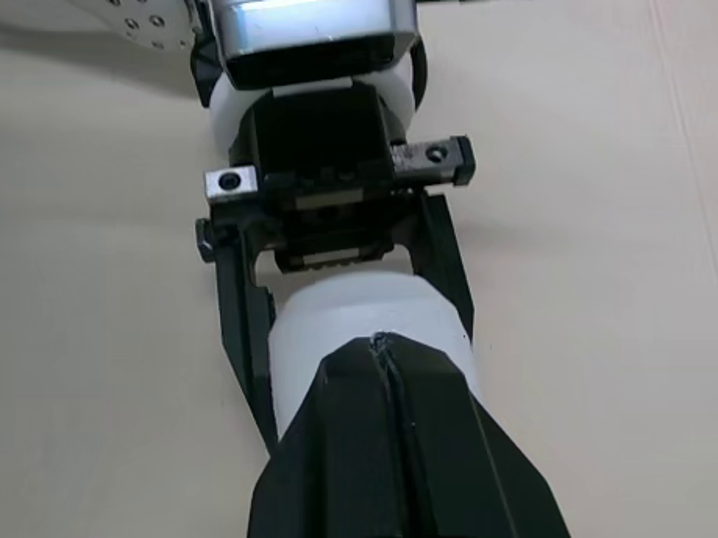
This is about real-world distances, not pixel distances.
For the log: distance between point (436, 264) and point (228, 8)? A rough figure will do. I'd say 4 inches.
Say how far point (353, 440) is from point (277, 250). A rough figure will do. Around 5 inches.
Has point (436, 264) got more than 4 inches of space between it and the camera? (yes/no) Yes
In this picture, how far from the camera is point (228, 8)? A rough figure will do. Its depth is about 5 inches.
How far is point (220, 28) from where the picture was taken? A rough figure will do. About 5 inches from the camera.
For this image, determine the depth of point (277, 250). A rough figure will do. I'd say 7 inches.
From where this photo was taken, how far away is point (367, 418)? A rough figure will do. It's 3 inches away.
